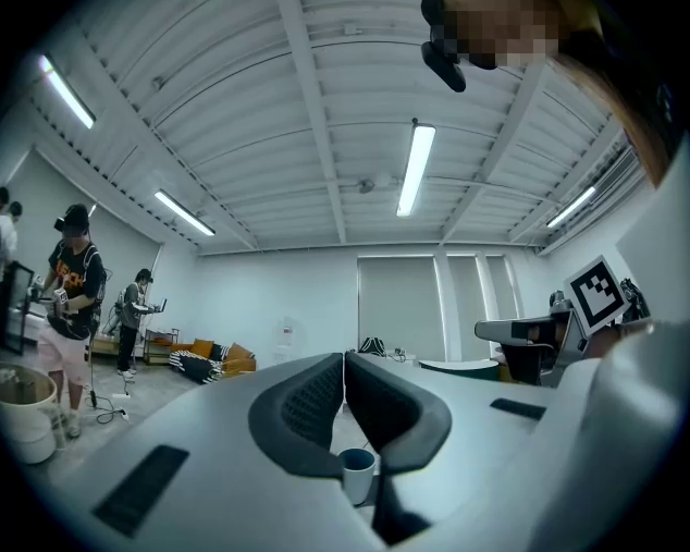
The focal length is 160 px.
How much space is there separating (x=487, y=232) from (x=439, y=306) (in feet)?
7.327

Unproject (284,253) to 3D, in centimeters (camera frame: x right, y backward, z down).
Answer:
(-143.8, -375.9, -54.5)

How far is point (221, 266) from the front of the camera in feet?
12.571

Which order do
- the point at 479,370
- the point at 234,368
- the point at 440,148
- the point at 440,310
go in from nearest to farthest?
the point at 440,148, the point at 479,370, the point at 234,368, the point at 440,310

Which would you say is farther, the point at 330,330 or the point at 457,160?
the point at 330,330

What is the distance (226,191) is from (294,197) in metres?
1.152

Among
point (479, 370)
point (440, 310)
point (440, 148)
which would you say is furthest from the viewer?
point (440, 310)

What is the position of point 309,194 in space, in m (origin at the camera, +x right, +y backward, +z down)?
(-0.563, -2.427, -1.304)

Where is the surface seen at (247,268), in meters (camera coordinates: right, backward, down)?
(-2.411, -3.721, -0.186)

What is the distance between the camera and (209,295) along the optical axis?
11.749ft

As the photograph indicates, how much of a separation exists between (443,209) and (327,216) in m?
2.180

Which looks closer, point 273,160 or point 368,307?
point 273,160

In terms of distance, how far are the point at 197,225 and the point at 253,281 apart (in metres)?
1.715

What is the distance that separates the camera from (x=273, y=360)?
8.579ft

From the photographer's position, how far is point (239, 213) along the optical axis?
2737 millimetres

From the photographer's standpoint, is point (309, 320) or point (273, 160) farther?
point (309, 320)

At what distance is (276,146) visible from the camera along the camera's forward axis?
1606 millimetres

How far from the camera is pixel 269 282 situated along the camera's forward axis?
3540 millimetres

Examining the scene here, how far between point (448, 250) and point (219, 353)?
582.0 cm

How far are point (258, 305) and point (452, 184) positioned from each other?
4.340 m

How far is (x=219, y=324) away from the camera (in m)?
3.315

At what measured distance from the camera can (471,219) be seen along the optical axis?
2811 mm

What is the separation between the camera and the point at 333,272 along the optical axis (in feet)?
11.471
